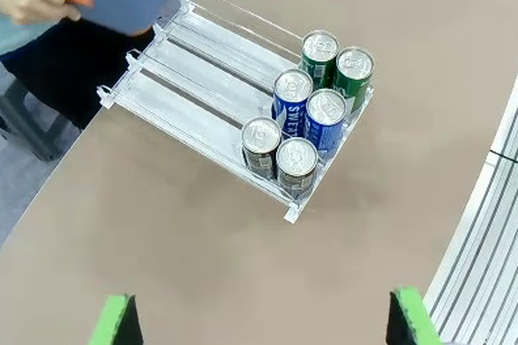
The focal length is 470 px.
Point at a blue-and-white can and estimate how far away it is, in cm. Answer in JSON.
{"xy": [325, 105], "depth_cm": 59.2}
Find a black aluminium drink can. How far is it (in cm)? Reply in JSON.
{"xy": [260, 131], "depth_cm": 60.2}
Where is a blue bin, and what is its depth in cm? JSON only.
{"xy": [127, 5], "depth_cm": 53.6}
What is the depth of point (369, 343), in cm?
61.6
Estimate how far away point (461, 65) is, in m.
0.775
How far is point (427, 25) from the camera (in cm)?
80.7
